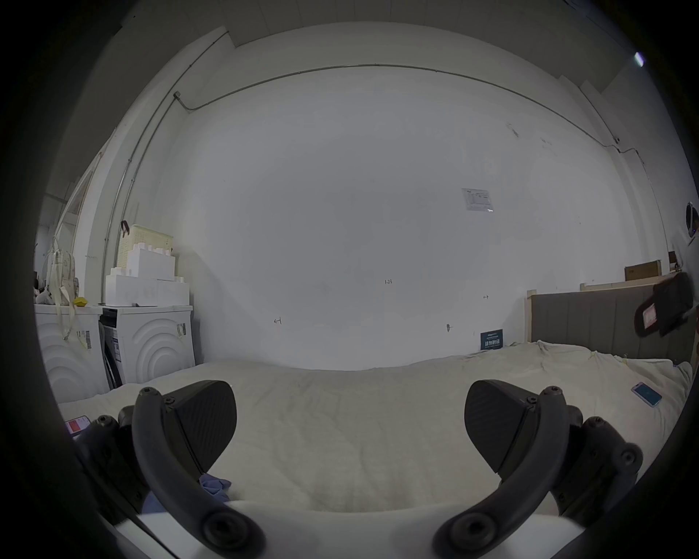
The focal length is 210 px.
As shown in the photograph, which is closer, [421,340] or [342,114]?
[421,340]

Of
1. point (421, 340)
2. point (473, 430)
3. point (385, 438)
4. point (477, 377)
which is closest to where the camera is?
point (473, 430)

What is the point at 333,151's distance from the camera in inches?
47.92

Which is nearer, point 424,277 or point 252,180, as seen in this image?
point 424,277

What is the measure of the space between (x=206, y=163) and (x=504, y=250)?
7.815ft

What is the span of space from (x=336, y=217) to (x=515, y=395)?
1203mm

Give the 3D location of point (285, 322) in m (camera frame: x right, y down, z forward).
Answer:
(-0.368, 0.243, 1.133)

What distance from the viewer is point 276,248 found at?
3.870 ft

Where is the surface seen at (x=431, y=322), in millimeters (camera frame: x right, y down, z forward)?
(454, 240, 1080)

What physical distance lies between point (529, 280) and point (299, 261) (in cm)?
151.3

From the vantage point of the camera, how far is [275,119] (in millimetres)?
1287

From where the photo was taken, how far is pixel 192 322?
117.9cm

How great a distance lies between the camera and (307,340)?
1.113m

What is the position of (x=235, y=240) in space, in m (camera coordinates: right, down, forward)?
(-0.753, -0.260, 1.206)

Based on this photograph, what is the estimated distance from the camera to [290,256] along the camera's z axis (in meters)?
1.169

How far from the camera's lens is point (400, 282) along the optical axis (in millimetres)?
1114

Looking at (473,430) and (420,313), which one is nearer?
(473,430)

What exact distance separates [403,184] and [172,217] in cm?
184.8

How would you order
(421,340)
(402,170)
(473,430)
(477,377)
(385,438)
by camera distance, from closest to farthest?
(473,430), (385,438), (477,377), (421,340), (402,170)

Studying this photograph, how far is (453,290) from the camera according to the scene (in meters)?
1.090

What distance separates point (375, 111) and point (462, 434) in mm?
1894

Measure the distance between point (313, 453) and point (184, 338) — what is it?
1.097 metres

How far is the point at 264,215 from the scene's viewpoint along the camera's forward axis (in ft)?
3.956
